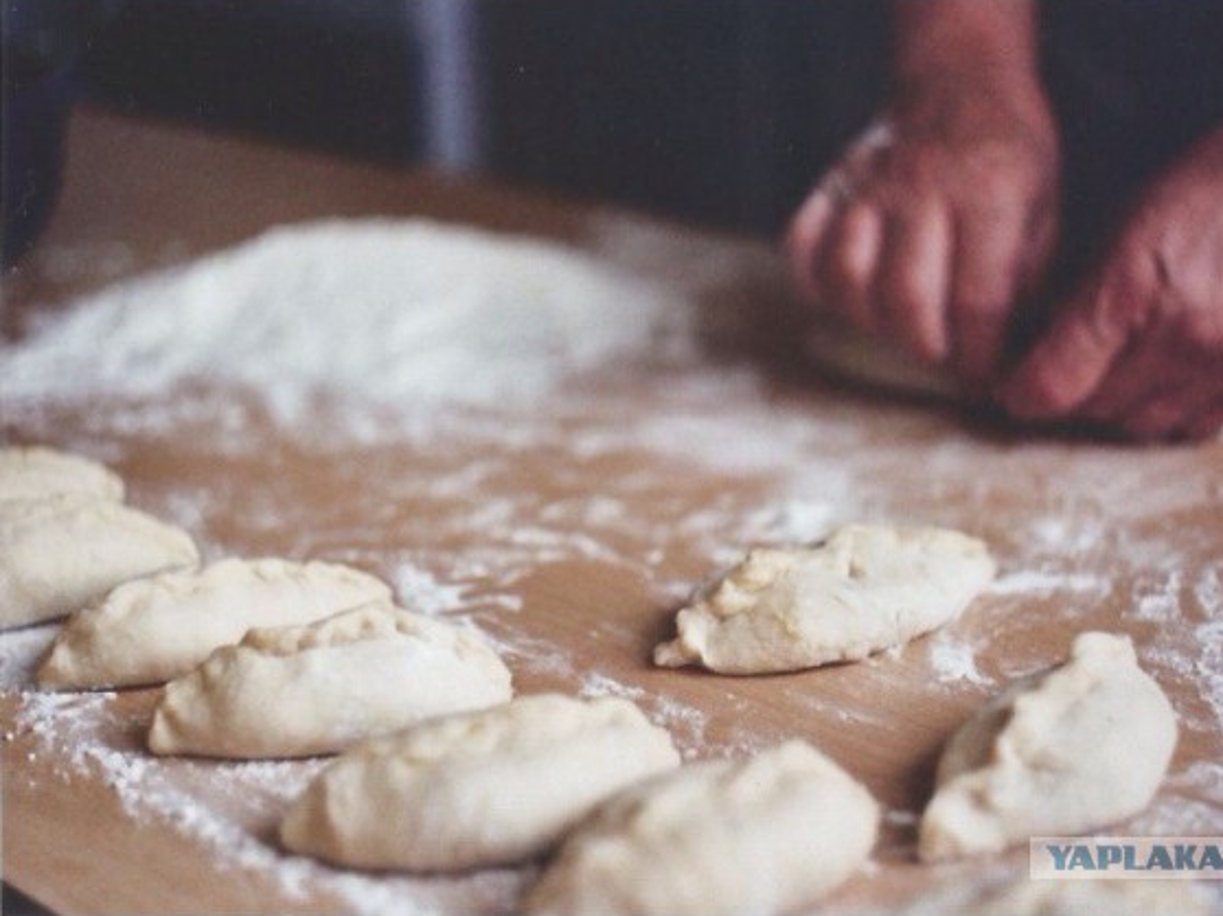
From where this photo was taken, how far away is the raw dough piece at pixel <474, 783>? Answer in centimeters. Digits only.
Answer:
68.6
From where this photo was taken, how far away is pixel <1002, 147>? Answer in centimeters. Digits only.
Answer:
99.7
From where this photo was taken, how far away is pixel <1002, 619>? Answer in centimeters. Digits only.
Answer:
82.2
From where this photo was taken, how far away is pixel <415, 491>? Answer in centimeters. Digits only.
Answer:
93.5
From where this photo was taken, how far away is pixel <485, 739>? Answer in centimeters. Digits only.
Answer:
69.9
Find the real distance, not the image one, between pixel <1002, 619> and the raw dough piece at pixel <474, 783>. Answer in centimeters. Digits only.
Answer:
22.0
